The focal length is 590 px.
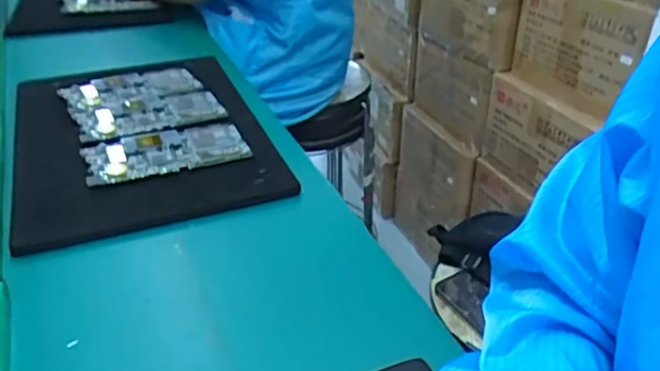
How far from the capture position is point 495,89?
1.182 meters

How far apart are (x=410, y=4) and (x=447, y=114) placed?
31.4 cm

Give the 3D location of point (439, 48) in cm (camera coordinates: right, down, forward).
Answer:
(24.7, -30.9, 134.1)

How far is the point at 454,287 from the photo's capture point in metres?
0.859

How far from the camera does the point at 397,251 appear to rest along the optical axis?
5.676ft

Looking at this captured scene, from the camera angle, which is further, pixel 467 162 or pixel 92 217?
pixel 467 162

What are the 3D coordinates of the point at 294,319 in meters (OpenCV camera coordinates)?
(-0.033, 0.125, 0.554)

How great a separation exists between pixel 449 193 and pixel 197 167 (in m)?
0.859

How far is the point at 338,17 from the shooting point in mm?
1140

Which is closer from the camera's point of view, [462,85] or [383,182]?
[462,85]

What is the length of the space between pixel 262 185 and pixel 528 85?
29.26 inches

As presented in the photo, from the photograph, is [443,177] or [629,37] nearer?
[629,37]

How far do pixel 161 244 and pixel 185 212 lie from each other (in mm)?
35

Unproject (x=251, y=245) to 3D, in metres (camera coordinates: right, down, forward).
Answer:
(-0.073, 0.055, 0.549)

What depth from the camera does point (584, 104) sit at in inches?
39.42

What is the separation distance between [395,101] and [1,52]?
966mm

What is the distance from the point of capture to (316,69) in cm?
112.8

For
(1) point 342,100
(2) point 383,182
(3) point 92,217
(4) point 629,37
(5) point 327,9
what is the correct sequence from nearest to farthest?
(3) point 92,217, (4) point 629,37, (5) point 327,9, (1) point 342,100, (2) point 383,182

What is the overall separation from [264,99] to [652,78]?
0.840 metres

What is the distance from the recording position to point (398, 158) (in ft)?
5.238

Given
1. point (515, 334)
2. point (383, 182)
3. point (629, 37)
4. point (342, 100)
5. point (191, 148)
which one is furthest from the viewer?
point (383, 182)

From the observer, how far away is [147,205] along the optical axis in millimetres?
533

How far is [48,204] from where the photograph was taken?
0.514 metres
